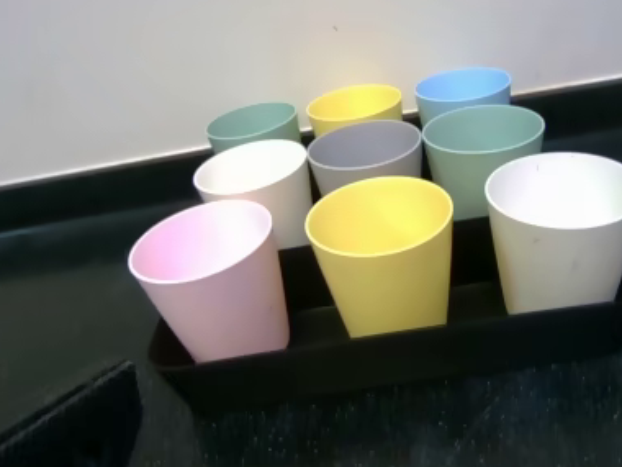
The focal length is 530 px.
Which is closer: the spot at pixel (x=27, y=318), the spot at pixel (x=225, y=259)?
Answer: Going with the spot at pixel (x=225, y=259).
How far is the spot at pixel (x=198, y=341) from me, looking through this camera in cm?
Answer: Somewhere near 28.7 cm.
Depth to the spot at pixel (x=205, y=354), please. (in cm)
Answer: Roughly 29.3 cm from the viewpoint.
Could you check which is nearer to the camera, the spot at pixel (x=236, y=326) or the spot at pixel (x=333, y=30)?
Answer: The spot at pixel (x=236, y=326) is closer to the camera.
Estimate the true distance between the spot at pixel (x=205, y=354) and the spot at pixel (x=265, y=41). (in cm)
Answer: ~30.9 cm
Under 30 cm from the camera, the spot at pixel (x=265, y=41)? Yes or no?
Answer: No
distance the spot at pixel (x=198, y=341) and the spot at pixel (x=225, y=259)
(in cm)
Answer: It's about 5.9 cm.
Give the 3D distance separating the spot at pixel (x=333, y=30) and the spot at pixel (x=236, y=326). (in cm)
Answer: Roughly 31.0 cm.
